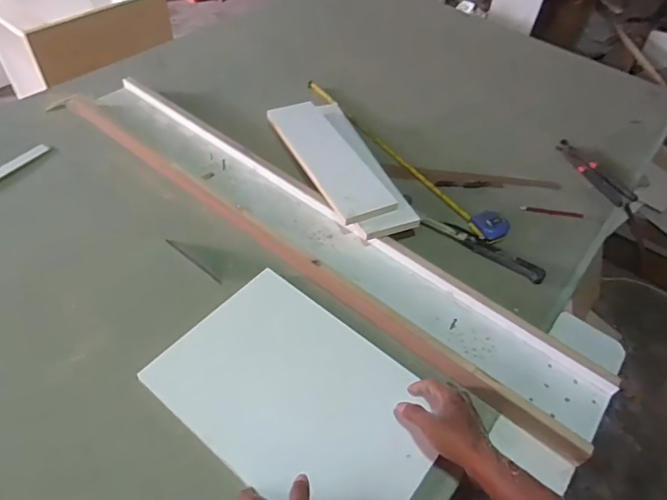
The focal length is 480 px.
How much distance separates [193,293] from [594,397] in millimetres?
657

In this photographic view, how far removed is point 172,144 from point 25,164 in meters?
0.302

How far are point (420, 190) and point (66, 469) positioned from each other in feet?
2.594

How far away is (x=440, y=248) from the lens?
0.942 m

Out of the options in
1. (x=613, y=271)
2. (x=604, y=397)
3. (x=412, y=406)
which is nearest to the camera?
(x=412, y=406)

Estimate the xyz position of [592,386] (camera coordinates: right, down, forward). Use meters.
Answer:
(0.399, 0.211, 0.733)

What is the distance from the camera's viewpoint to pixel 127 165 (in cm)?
100.7

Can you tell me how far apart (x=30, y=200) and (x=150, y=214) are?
23.7 cm

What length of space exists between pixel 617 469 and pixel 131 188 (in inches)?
68.14

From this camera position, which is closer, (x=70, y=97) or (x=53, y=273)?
(x=53, y=273)

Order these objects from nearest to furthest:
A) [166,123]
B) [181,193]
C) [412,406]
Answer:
[412,406]
[181,193]
[166,123]

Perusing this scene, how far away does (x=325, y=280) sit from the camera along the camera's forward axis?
829 mm

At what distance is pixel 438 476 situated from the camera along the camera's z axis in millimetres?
647

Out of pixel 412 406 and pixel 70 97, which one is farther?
pixel 70 97

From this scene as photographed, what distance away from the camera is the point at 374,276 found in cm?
84.2

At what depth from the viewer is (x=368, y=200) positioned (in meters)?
0.900

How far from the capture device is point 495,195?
1.034 m

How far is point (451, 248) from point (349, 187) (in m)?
0.234

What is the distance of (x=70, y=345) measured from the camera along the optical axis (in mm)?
643

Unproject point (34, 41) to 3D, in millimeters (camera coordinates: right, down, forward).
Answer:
(-1061, -742, 1690)

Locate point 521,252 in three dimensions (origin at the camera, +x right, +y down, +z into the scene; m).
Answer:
(0.371, 0.006, 0.939)

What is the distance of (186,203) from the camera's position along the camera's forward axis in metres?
0.944
